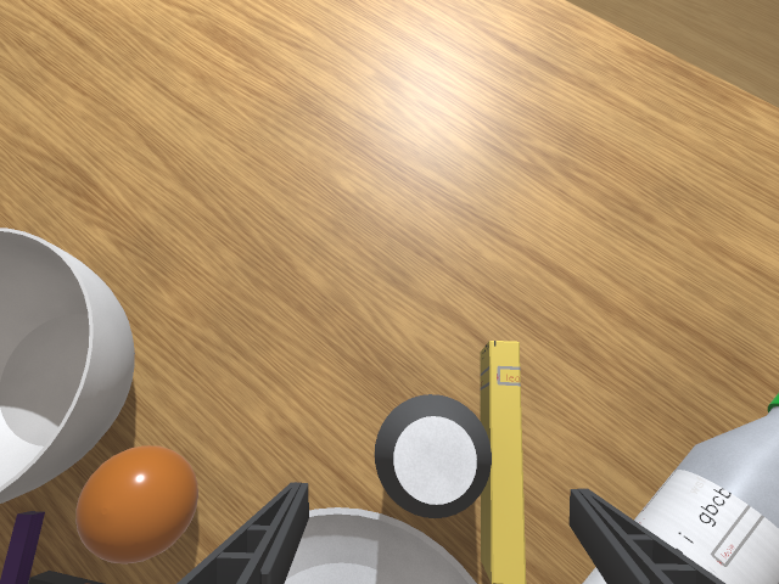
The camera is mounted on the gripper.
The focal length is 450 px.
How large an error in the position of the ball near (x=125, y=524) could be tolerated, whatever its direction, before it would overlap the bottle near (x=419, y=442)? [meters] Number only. 0.104
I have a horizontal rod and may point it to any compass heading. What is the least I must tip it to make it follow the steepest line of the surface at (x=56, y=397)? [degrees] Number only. 0
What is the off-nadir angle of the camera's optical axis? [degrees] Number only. 17
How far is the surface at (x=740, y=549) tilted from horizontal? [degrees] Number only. 11
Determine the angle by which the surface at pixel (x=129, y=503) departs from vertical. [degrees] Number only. 67
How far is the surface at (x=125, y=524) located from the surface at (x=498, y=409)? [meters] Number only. 0.188
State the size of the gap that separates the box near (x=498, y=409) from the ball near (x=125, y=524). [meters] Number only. 0.155
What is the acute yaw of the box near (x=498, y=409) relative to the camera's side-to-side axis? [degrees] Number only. 87
